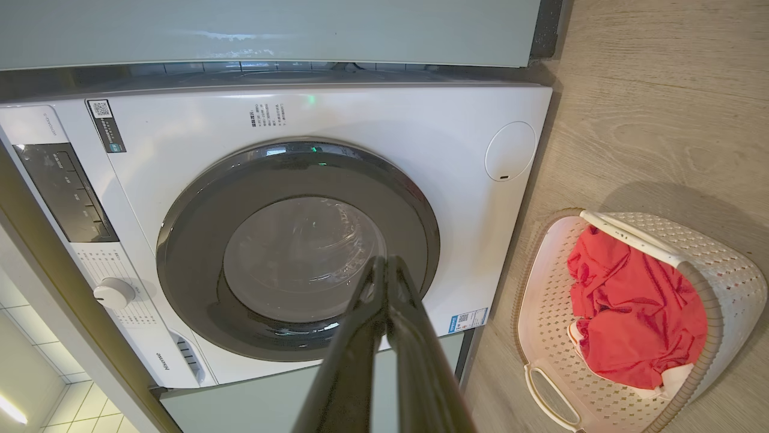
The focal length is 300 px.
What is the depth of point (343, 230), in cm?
56.0
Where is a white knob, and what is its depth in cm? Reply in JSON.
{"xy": [113, 293], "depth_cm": 46.6}
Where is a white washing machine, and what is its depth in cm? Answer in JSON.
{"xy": [199, 144], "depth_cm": 41.1}
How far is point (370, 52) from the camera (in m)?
0.42
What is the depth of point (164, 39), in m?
0.36
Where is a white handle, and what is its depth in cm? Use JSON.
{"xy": [550, 390], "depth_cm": 45.7}
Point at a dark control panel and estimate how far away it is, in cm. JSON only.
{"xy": [63, 192], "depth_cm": 40.0}
